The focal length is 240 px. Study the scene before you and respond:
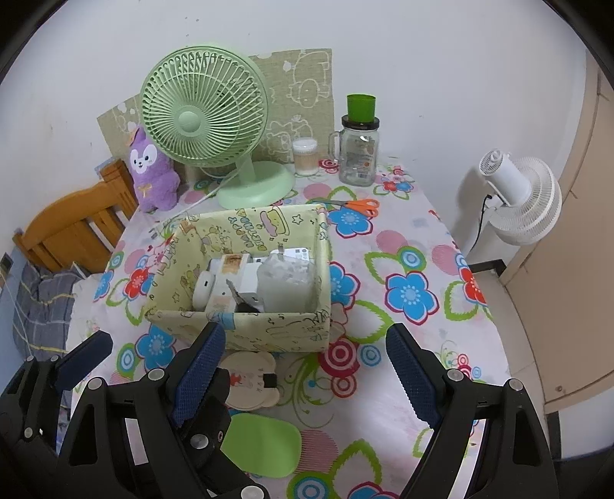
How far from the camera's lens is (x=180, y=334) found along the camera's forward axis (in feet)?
0.785

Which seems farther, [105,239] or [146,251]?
[105,239]

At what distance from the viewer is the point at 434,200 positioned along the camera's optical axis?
695mm

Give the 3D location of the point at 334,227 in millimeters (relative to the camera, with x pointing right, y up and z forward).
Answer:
(49, 60, 399)

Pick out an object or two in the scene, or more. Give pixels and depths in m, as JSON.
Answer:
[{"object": "box", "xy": [268, 329], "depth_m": 0.205}, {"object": "round bear lid", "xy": [251, 379], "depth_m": 0.246}, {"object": "green lid", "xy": [265, 445], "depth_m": 0.198}]

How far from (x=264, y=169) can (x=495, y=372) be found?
572mm

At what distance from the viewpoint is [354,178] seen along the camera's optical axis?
1.484 ft

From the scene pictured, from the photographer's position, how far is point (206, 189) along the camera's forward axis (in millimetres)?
524

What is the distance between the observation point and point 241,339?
0.233 metres

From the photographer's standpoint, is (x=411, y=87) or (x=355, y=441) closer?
(x=355, y=441)

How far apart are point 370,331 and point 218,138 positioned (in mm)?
339

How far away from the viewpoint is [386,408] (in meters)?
0.219

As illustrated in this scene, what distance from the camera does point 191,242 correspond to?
1.014ft

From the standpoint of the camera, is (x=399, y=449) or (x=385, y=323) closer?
(x=399, y=449)

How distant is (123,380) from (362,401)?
342mm

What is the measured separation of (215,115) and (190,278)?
8.98 inches

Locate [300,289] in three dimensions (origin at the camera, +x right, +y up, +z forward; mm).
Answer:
(-5, -28, 244)

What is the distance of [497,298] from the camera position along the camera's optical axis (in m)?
1.012
